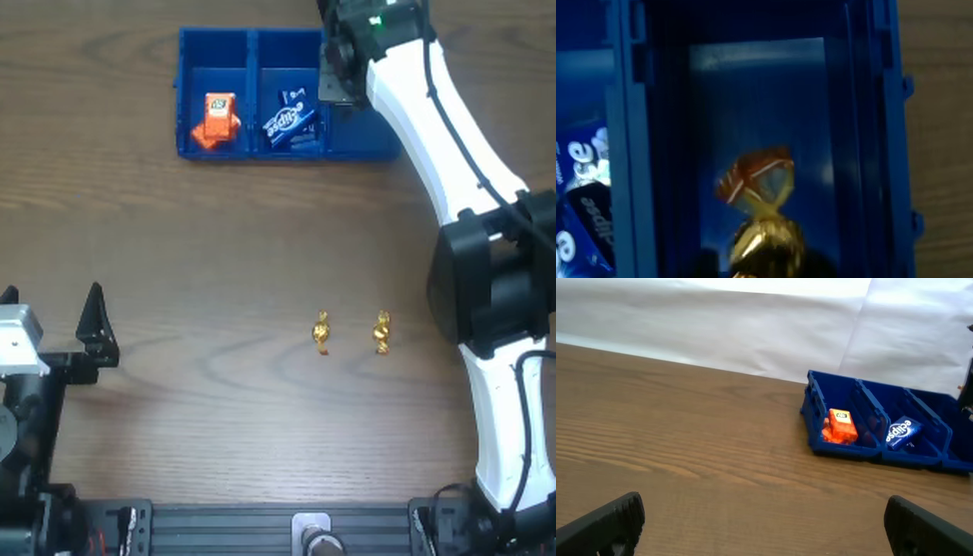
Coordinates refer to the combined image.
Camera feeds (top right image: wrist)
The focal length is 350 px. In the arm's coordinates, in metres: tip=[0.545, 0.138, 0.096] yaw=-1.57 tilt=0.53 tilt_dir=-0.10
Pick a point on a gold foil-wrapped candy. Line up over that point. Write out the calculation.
Gold foil-wrapped candy: pixel (768, 251)
Where the gripper would land: (768, 250)
Error right in the picture ~ -0.002 m
Error up in the picture ~ 0.004 m
Picture right, in the arm's axes = (cos(yaw), sin(yaw)) = (cos(-1.57), sin(-1.57)) = (0.001, -1.000)
Picture up, in the arm's axes = (-sin(yaw), cos(yaw)) = (1.000, 0.001)
Move = error right * picture right + error up * picture up = -0.002 * (0.001, -1.000) + 0.004 * (1.000, 0.001) = (0.004, 0.002) m
Target = tip + move = (0.545, 0.138) + (0.004, 0.002) = (0.549, 0.140) m
Distance to move = sqrt(0.004**2 + 0.002**2) = 0.004 m
Lined up before the move (within 0.02 m)? 0.004 < 0.02, so yes
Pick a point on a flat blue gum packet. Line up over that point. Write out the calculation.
Flat blue gum packet: pixel (568, 235)
Where the gripper would land: (768, 250)
Error right in the picture ~ -0.082 m
Error up in the picture ~ -0.010 m (as if seen from straight overhead; perspective puts the point's pixel above the landing spot)
Picture right, in the arm's axes = (cos(yaw), sin(yaw)) = (cos(-1.57), sin(-1.57)) = (0.001, -1.000)
Picture up, in the arm's axes = (-sin(yaw), cos(yaw)) = (1.000, 0.001)
Move = error right * picture right + error up * picture up = -0.082 * (0.001, -1.000) + (-0.010) * (1.000, 0.001) = (-0.010, 0.082) m
Target = tip + move = (0.545, 0.138) + (-0.010, 0.082) = (0.535, 0.220) m
Distance to move = sqrt((-0.010)**2 + 0.082**2) = 0.083 m
Lined up before the move (within 0.02 m)? 0.083 >= 0.02, so no
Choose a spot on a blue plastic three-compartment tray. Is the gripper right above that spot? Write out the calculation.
Blue plastic three-compartment tray: pixel (886, 140)
Where the gripper would land: (768, 250)
Error right in the picture ~ 0.043 m
Error up in the picture ~ 0.034 m
Picture right, in the arm's axes = (cos(yaw), sin(yaw)) = (cos(-1.57), sin(-1.57)) = (0.001, -1.000)
Picture up, in the arm's axes = (-sin(yaw), cos(yaw)) = (1.000, 0.001)
Move = error right * picture right + error up * picture up = 0.043 * (0.001, -1.000) + 0.034 * (1.000, 0.001) = (0.034, -0.043) m
Target = tip + move = (0.545, 0.138) + (0.034, -0.043) = (0.579, 0.095) m
Distance to move = sqrt(0.034**2 + (-0.043)**2) = 0.055 m
Lined up (within 0.02 m)? 0.055 >= 0.02, so no
